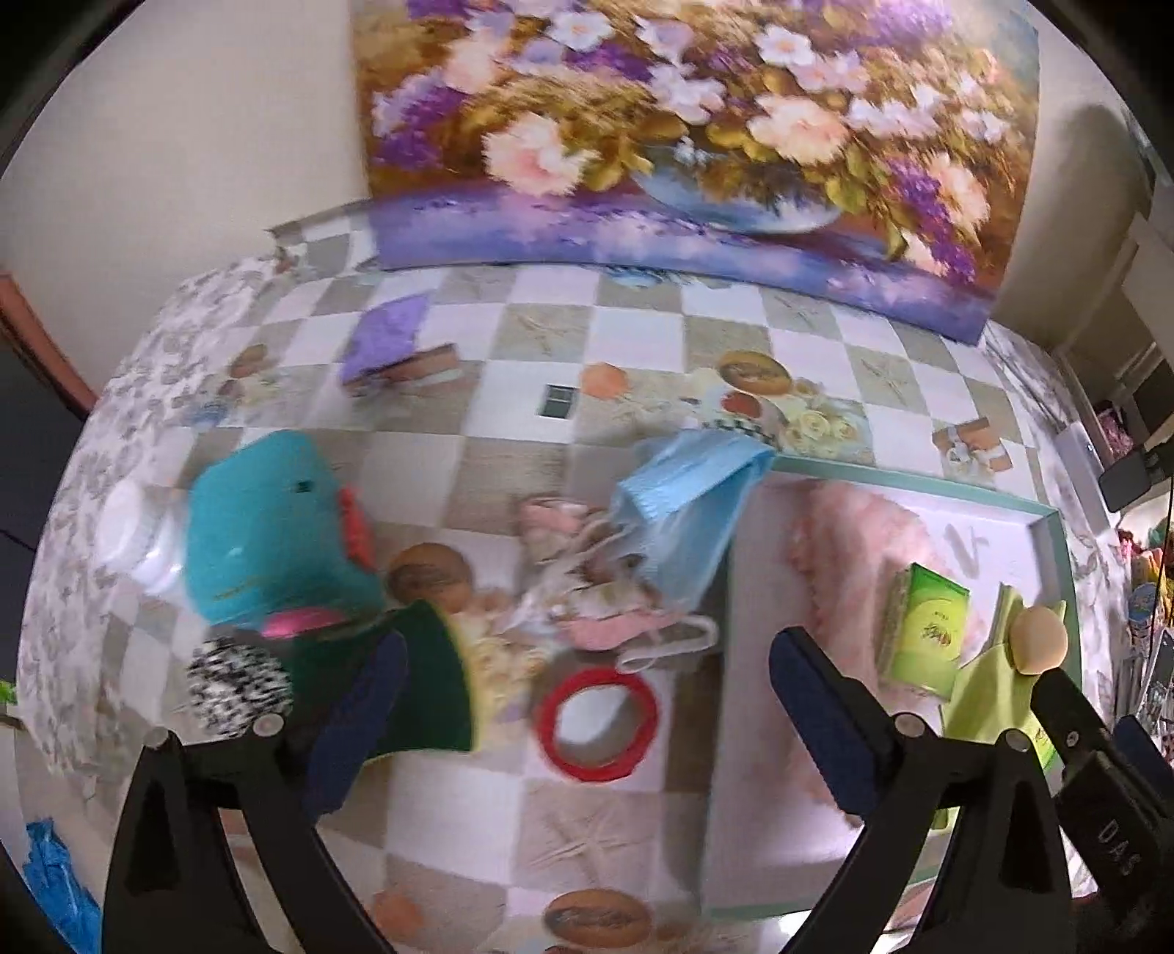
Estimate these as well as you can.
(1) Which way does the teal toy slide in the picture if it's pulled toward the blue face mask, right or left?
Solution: Right.
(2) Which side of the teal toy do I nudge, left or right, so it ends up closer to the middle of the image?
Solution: Left.
